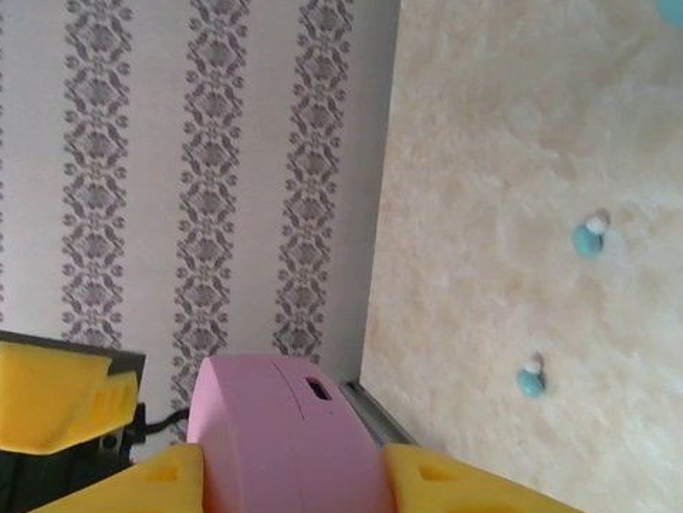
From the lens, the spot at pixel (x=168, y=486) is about 7.4cm away.
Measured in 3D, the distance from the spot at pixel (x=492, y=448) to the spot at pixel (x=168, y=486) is 44.4cm.
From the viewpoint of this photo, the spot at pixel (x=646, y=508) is 33.6cm away.
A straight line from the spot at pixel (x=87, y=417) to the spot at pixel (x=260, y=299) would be 57.1cm long.
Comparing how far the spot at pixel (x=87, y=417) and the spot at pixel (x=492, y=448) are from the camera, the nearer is the spot at pixel (x=87, y=417).
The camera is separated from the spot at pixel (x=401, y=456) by 8.5cm.
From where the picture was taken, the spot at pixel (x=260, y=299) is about 74.1cm away.
